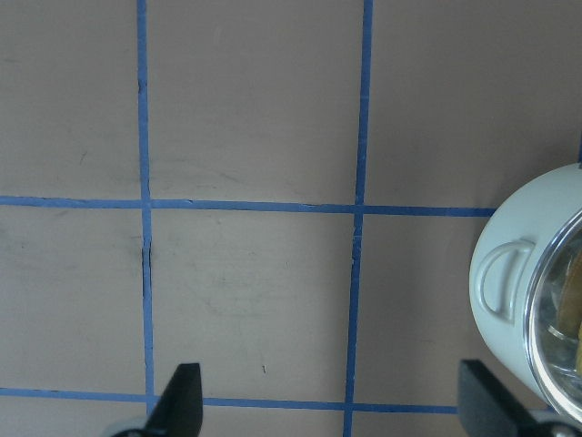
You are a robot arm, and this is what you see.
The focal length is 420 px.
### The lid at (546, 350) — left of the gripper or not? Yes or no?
No

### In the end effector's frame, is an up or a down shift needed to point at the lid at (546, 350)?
Down

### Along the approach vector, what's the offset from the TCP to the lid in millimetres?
187mm

